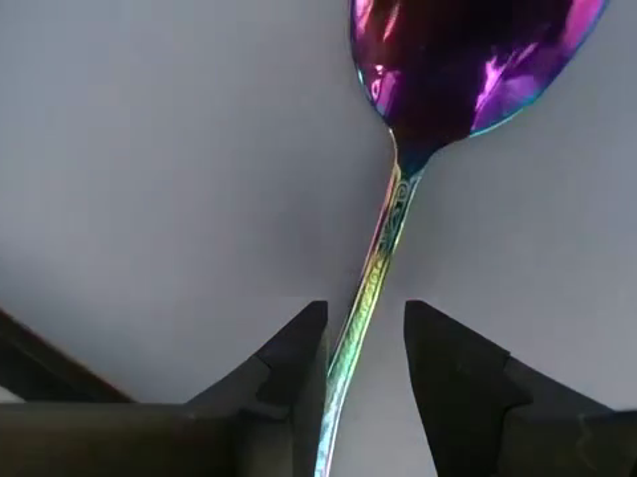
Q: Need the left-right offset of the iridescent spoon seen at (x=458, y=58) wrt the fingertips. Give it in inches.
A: 0.7 inches right
